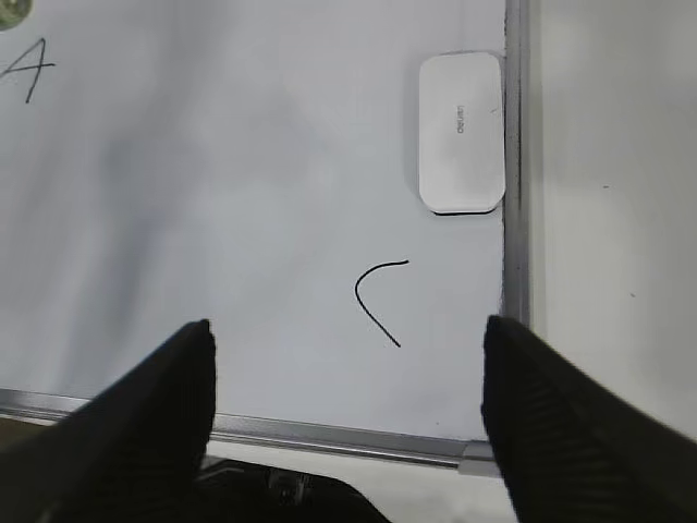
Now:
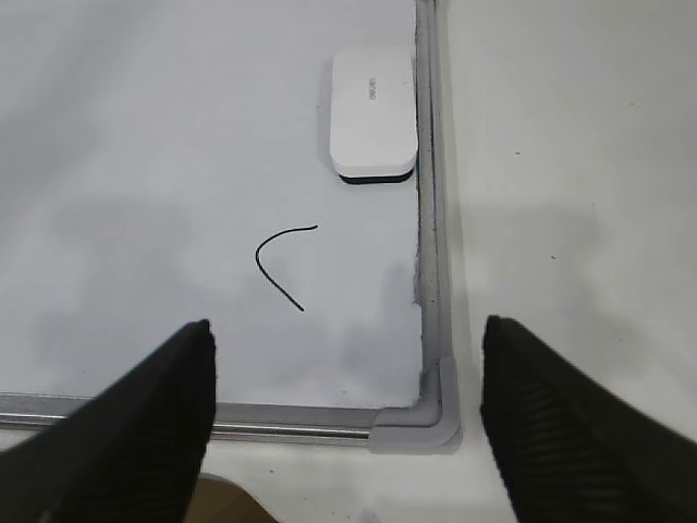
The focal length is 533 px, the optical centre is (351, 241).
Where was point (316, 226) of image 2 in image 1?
[407, 261]
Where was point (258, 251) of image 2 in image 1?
[357, 285]
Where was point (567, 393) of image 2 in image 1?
on the gripper
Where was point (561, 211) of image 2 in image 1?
[645, 247]
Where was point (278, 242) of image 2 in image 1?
[374, 276]
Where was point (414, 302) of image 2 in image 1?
hidden
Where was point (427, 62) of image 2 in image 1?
[517, 62]
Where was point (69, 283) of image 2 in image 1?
[203, 310]
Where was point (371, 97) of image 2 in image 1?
[459, 130]
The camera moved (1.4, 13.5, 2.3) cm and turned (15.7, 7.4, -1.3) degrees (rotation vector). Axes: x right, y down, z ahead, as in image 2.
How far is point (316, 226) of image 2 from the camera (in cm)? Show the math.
In image 1: (407, 261)
Lens distortion: small
Without the rotation = (407, 261) rotated by (-15.7, -7.4, 1.3) degrees = (336, 413)
Disparity in y = 413 - 226 = 187 px
Pixels from centre = 413 - 241 = 172 px
Depth = (focal length * move down - pixels from centre * move ahead) / disparity = (533 * 13.5 - 172 * 2.3) / 187 = (7195.5 - 395.6) / 187 = 6799.9 / 187 = 36.4 cm
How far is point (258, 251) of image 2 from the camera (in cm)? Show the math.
In image 1: (357, 285)
Lens distortion: small
Without the rotation = (357, 285) rotated by (-15.7, -7.4, 1.3) degrees = (283, 440)
Disparity in y = 440 - 251 = 189 px
Pixels from centre = 440 - 241 = 199 px
Depth = (focal length * move down - pixels from centre * move ahead) / disparity = (533 * 13.5 - 199 * 2.3) / 189 = (7195.5 - 457.7) / 189 = 6737.8 / 189 = 35.6 cm
